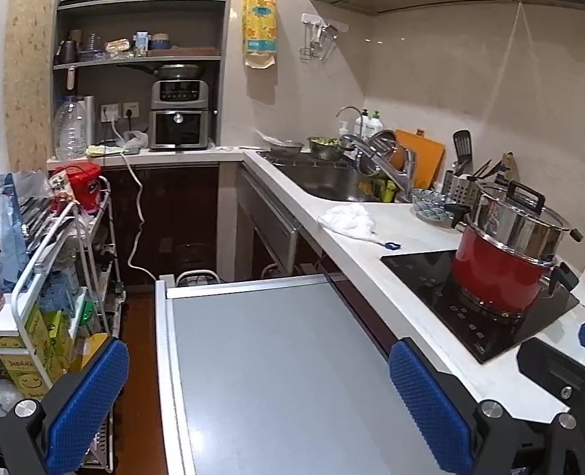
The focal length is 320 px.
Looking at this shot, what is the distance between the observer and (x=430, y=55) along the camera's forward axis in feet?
3.461

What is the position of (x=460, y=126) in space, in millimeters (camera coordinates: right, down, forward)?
(617, -406, 999)

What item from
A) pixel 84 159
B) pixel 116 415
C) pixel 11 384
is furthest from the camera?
pixel 84 159

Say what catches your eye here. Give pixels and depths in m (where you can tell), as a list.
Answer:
- grey pull-out table (287, 384): 0.455 m
- sink (328, 177): 1.474 m
- small blue clip (391, 244): 0.665 m
- white wire cart (53, 281)
- crumpled white tissue (346, 218): 0.731 m

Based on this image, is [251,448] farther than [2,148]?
No

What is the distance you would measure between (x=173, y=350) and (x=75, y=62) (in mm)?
1339

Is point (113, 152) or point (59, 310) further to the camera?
point (113, 152)

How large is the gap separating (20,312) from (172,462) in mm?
414

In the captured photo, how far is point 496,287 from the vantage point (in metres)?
0.462

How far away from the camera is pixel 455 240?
0.761 m

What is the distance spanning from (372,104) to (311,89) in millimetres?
315

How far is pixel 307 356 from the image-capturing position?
1.690 ft

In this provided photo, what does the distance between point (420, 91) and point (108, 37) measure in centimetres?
142.8

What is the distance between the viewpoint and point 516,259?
16.88 inches

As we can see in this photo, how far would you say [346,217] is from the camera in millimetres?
735

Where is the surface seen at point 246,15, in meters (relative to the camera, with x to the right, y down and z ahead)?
(-0.163, -0.939, 1.096)

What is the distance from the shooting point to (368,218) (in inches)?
28.75

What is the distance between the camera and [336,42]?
133.9 centimetres
